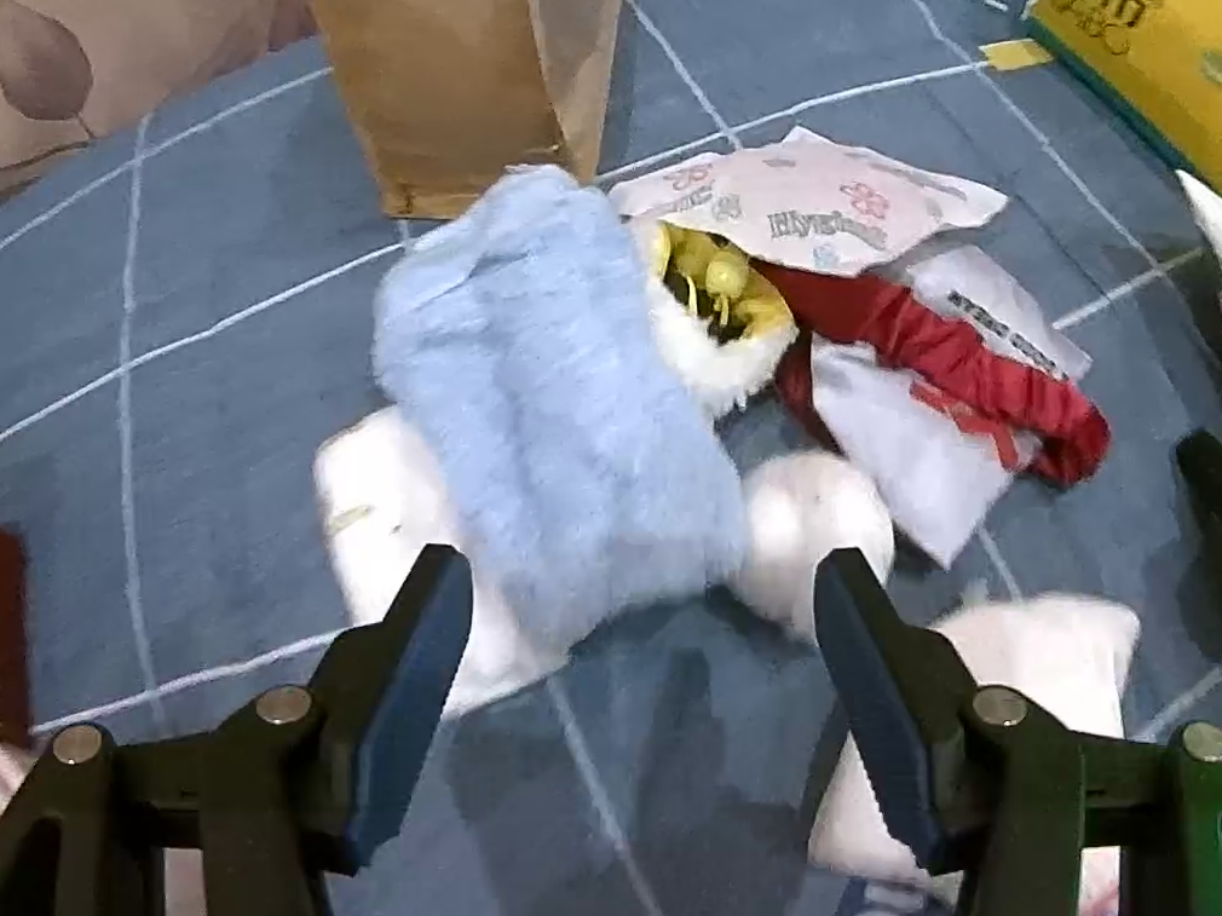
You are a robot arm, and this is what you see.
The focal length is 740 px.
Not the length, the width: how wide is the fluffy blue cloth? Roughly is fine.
5 cm

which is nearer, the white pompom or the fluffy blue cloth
the fluffy blue cloth

